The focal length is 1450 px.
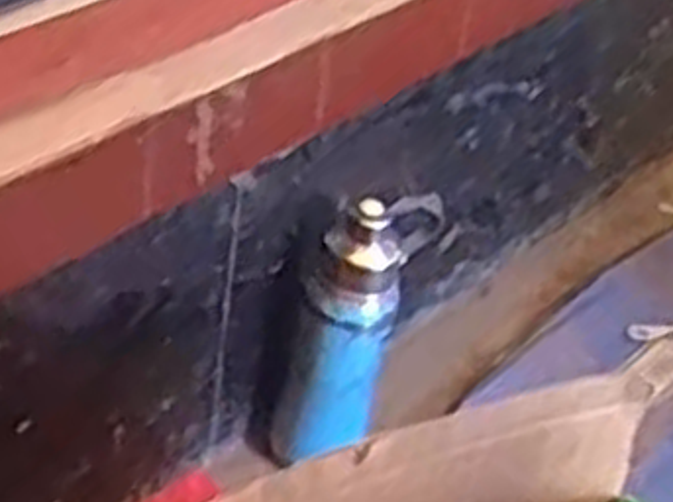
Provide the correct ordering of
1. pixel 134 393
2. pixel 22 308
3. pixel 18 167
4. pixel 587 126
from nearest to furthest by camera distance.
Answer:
pixel 18 167, pixel 22 308, pixel 134 393, pixel 587 126

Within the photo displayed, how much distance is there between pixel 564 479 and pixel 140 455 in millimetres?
380

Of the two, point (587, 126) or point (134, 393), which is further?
point (587, 126)

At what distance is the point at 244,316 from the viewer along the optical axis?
1.02m

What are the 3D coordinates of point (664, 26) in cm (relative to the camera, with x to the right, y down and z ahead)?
(28.9, -19.9, 129.9)

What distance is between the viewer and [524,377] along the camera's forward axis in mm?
1299

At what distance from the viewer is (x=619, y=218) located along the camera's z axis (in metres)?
1.40

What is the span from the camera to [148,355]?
97.9cm

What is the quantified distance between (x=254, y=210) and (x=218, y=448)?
21.9cm

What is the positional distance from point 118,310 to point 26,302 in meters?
0.08

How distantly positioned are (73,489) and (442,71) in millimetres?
396

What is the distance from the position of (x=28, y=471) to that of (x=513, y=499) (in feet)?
1.13

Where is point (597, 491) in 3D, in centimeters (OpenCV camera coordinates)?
(13.5, 12.4, 77.5)

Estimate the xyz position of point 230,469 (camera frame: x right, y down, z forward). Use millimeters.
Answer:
(-82, 168, 1120)

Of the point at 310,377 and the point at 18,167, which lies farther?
the point at 310,377

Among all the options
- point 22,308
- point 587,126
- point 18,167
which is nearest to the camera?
point 18,167

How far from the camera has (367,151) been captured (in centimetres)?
110.3

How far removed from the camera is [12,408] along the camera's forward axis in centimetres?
90.1

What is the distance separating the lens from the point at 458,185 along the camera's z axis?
1.20 metres

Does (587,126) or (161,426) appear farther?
(587,126)

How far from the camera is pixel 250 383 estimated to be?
1070 millimetres

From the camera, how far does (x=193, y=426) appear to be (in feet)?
3.52

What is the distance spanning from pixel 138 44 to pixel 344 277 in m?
0.28
